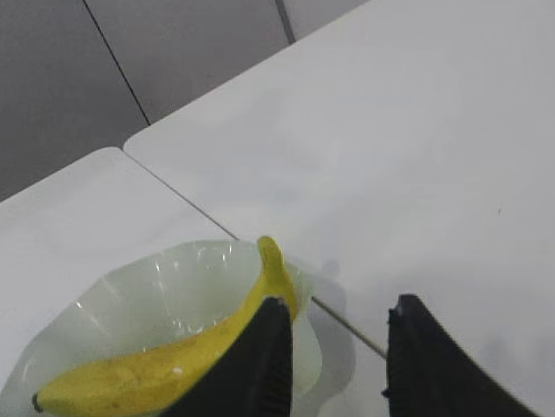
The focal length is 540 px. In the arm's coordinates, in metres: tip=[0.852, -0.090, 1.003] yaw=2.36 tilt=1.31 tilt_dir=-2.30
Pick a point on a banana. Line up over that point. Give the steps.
Banana: at (151, 369)
Spot straight below the gripper: below the image
Offset right in the image: about -0.171 m
Offset up in the image: about 0.145 m
Image right, in the arm's axes = (cos(yaw), sin(yaw)) = (cos(2.36), sin(2.36)) = (-0.710, 0.704)
Image up, in the arm's axes = (-sin(yaw), cos(yaw)) = (-0.704, -0.710)
Move = offset right * image right + offset up * image up = -0.171 * (-0.710, 0.704) + 0.145 * (-0.704, -0.710) = (0.019, -0.223) m
Target = tip + move = (0.852, -0.090) + (0.019, -0.223) = (0.871, -0.313) m
Length of the move = sqrt(0.019^2 + (-0.223)^2) = 0.224 m
Lined up before the move (within 0.02 m)? 0.224 >= 0.02, so no
